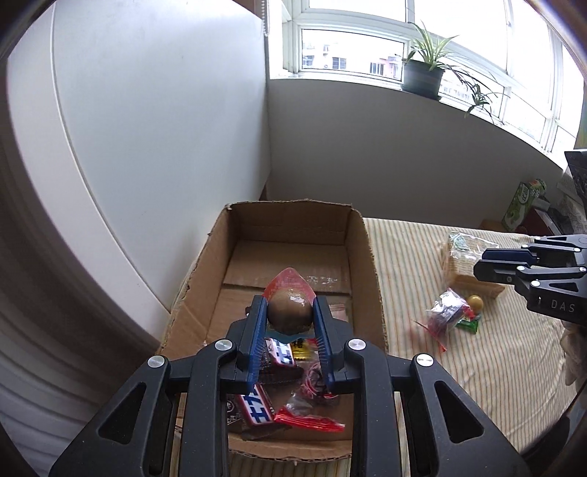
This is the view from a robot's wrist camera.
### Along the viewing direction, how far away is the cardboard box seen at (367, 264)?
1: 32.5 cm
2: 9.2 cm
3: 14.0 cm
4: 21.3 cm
4

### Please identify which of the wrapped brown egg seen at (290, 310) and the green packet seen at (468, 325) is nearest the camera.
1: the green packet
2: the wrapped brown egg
2

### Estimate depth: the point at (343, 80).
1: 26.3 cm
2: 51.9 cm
2

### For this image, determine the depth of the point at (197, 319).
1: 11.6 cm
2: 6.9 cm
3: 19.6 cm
3

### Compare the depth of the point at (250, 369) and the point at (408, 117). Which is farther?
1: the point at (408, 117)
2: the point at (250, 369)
1

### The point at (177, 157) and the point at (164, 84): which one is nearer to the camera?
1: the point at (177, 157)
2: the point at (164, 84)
2

